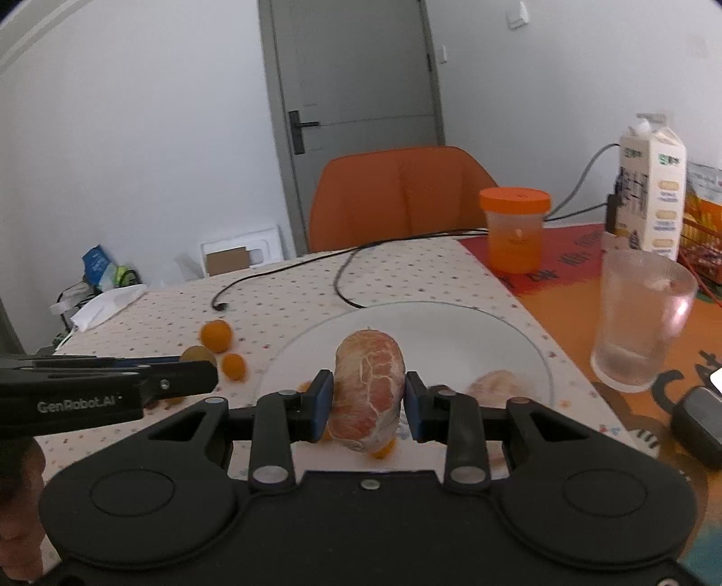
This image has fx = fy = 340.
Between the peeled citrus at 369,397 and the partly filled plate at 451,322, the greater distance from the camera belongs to the partly filled plate.
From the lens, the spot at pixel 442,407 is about 0.097 m away.
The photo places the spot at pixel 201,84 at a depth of 1.327 m.
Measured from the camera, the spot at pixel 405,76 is 1.486 m away.
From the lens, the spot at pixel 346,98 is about 1.495 m away.
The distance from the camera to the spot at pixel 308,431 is 0.091 m.
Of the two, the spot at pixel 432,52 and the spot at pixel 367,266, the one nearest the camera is the spot at pixel 367,266.
